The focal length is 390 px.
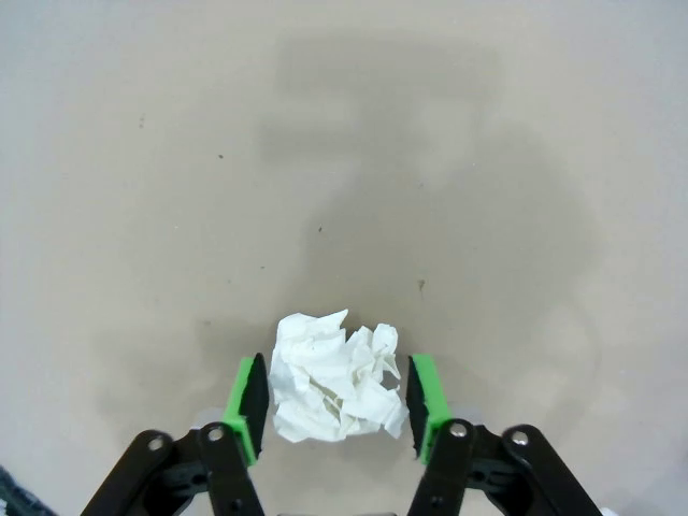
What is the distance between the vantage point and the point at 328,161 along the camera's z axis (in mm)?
133

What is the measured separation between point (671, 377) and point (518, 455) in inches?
5.92

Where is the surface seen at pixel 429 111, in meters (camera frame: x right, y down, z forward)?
(0.029, -0.053, 0.125)

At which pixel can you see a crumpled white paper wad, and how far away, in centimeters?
(334,392), 13.3 centimeters

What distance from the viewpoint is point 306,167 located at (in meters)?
0.134

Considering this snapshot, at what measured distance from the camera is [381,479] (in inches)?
7.14

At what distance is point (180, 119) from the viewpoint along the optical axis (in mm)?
130

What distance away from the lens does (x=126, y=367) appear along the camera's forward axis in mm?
169

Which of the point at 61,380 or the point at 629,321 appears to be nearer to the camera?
the point at 629,321

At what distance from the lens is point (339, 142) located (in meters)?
0.130

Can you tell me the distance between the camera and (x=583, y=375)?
155 mm

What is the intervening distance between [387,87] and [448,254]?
0.064 metres

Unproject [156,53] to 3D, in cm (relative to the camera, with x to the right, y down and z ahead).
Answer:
(-7.2, -8.2, 12.2)

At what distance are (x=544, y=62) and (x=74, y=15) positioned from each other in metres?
0.194

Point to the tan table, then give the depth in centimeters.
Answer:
(162,194), 14.0 centimeters

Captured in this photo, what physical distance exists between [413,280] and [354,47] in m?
0.087

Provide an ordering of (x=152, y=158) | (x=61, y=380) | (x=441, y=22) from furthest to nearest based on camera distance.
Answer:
(x=61, y=380) > (x=152, y=158) > (x=441, y=22)

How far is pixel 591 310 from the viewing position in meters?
0.144

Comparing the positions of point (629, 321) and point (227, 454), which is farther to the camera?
point (629, 321)
